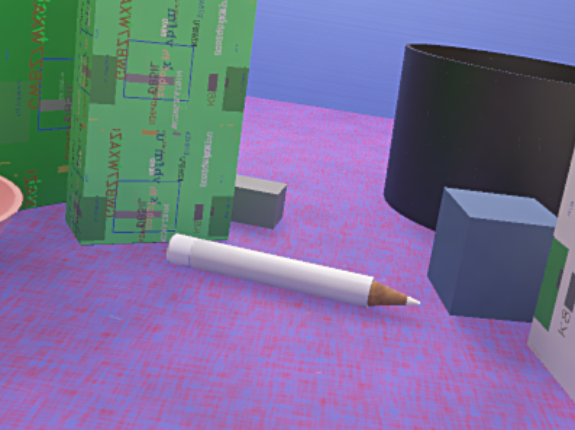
What's the depth of the cube @ [490, 254] in this frame?
Options: 1588 mm | 385 mm | 782 mm
385 mm
What's the camera's distance to the marker @ [283, 272]?
Options: 800 mm | 391 mm
391 mm
What's the distance to the box @ [158, 90] from the camera position?
Options: 815 mm | 1620 mm | 410 mm
410 mm
which one is more distant point [19, 116] or point [439, 41]
Options: point [19, 116] | point [439, 41]
point [439, 41]
i need the depth for point [165, 35]
Options: 402 mm | 1426 mm | 757 mm | 213 mm
402 mm
